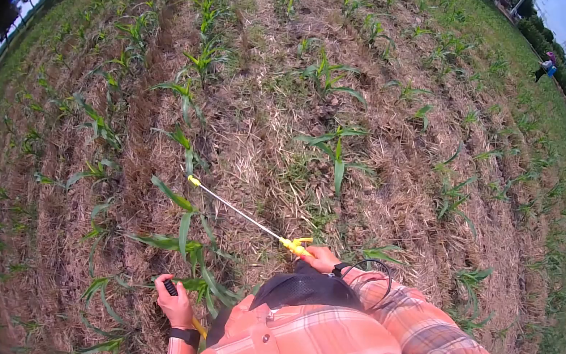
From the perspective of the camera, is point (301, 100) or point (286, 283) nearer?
point (286, 283)

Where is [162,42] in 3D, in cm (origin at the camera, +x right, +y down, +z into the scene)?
(-113.6, -127.8, 158.0)

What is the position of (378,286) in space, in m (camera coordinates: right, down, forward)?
(0.183, 0.210, 0.362)

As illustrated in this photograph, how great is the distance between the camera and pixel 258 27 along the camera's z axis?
188.1 cm

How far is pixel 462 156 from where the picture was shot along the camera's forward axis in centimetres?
156.2

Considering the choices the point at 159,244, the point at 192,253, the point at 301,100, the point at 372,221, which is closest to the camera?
the point at 159,244

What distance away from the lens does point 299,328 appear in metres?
0.220

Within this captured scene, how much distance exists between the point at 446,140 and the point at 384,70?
3.002 feet

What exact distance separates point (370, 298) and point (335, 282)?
8.3 centimetres

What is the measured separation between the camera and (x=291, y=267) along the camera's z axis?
1.150m

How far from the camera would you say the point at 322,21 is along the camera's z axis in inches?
72.84

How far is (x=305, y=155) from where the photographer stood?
4.508 ft

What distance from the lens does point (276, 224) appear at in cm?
120.7

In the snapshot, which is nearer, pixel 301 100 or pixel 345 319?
pixel 345 319

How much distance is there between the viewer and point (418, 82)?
1.819 meters

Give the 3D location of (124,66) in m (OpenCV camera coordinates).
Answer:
(-1.399, -0.990, 1.397)

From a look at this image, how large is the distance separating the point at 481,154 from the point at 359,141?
153.9 centimetres

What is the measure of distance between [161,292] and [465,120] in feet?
8.924

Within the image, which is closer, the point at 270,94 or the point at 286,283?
the point at 286,283

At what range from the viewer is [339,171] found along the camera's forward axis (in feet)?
3.611

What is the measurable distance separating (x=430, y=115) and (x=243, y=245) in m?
1.879

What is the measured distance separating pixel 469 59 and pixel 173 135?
13.164 feet

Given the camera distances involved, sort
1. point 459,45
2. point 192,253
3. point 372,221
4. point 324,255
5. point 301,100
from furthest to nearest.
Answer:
point 459,45, point 301,100, point 372,221, point 192,253, point 324,255
